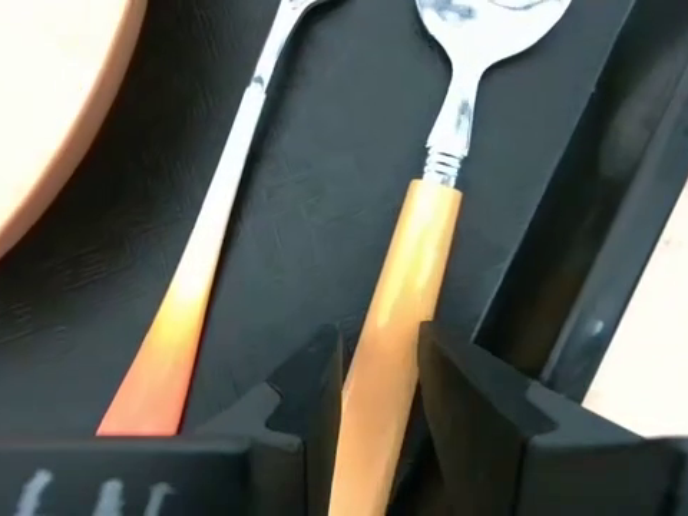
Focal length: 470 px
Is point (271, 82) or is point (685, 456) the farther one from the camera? point (271, 82)
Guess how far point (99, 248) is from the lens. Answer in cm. 13.1
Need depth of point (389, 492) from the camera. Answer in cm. 11.9
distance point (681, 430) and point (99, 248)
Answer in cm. 16.3
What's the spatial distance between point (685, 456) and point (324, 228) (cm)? 10.0
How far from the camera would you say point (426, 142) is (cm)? 12.6
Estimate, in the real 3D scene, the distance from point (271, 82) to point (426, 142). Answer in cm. 4.6
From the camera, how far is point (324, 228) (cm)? 12.7
